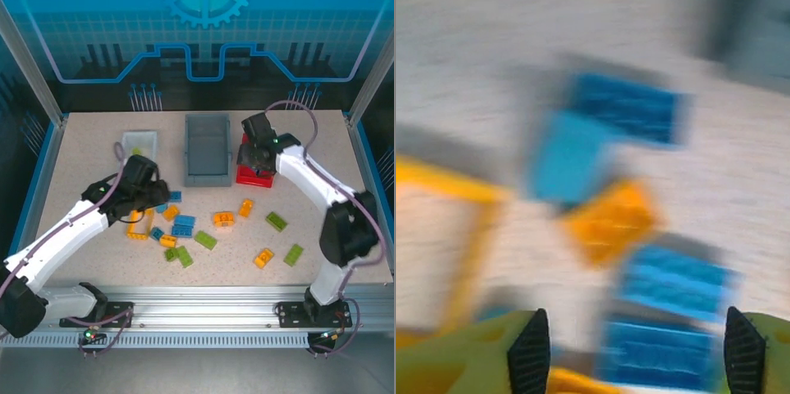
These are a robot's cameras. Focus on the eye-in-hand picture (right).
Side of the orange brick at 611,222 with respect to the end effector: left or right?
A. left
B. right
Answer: A
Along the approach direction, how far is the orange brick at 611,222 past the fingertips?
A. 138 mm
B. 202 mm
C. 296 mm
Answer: A
